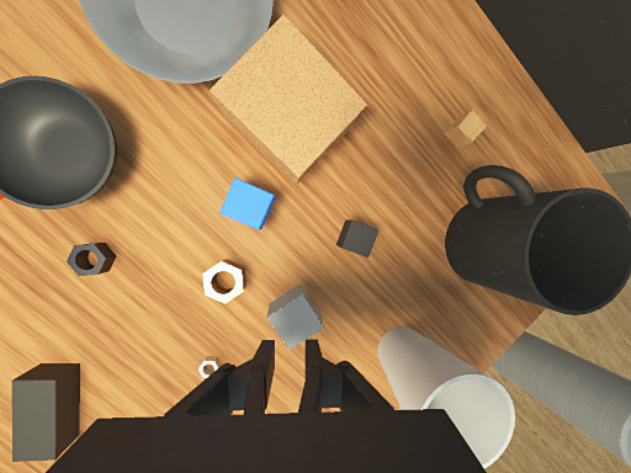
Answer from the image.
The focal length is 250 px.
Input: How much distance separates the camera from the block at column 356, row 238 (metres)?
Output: That's 0.214 m.
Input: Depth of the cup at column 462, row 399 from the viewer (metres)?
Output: It's 0.200 m away.
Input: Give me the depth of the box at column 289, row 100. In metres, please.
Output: Estimated at 0.184 m.
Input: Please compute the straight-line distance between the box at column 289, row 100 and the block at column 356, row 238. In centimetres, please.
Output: ~12.1 cm
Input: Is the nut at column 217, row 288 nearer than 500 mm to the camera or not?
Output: yes
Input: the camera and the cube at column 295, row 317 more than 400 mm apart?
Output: no
